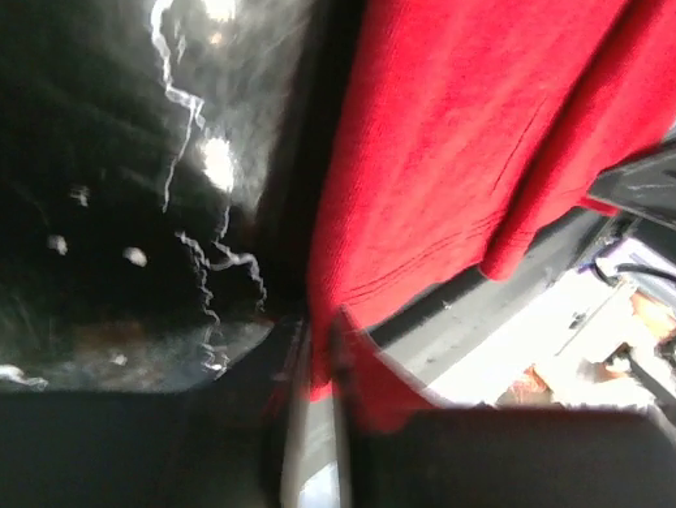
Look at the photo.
* **depth to pixel [308, 245] (millimeters):** 130
* **pixel [3, 198]/pixel [380, 108] farther from lens:** pixel [380, 108]
* **pixel [51, 220] depth estimate (millimeters):** 74
* **sensor-to-pixel [0, 186] distance (millimeters):** 65
* **pixel [601, 397] range from camera (millimeters):** 1441
* **pixel [293, 94] depth value (millimeters):** 91
* **pixel [601, 397] ↔ pixel [51, 220] distance (millimeters):** 1626
